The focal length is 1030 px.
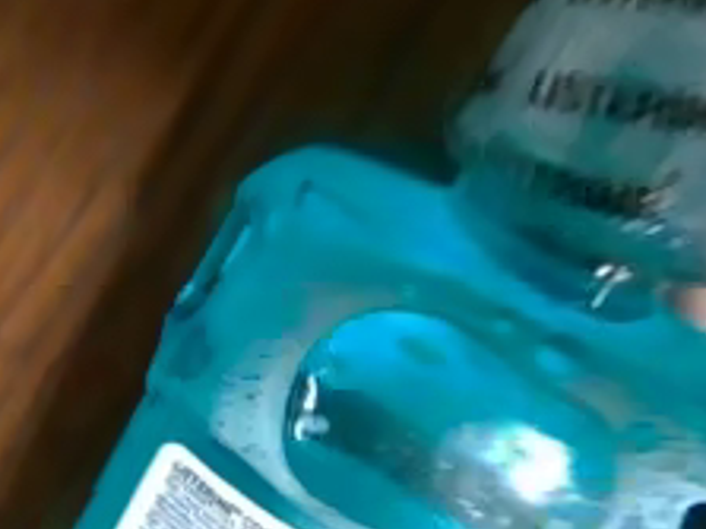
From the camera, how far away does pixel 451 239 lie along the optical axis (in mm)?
118

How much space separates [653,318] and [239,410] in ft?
0.16

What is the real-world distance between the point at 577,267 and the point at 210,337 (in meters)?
0.04

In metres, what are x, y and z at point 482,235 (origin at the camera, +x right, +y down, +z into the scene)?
(0.013, -0.003, 0.117)

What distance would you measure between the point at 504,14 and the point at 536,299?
0.132ft

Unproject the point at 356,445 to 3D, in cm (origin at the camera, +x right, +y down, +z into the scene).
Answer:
(0.0, 2.1, 12.4)

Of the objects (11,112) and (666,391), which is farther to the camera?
(11,112)

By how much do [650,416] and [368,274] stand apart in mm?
33

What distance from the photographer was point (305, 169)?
12.2 centimetres

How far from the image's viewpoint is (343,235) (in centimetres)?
11.9

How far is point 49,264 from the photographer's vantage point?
15.3 cm

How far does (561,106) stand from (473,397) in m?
0.03

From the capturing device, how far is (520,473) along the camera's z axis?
12.2cm

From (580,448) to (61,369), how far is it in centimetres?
8.0

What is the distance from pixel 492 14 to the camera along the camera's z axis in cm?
13.7

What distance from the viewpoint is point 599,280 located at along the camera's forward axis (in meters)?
0.12

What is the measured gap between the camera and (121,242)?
0.496 feet

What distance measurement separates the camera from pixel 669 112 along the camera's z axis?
0.10 meters

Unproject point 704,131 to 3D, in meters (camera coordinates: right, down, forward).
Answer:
(0.032, -0.013, 0.105)
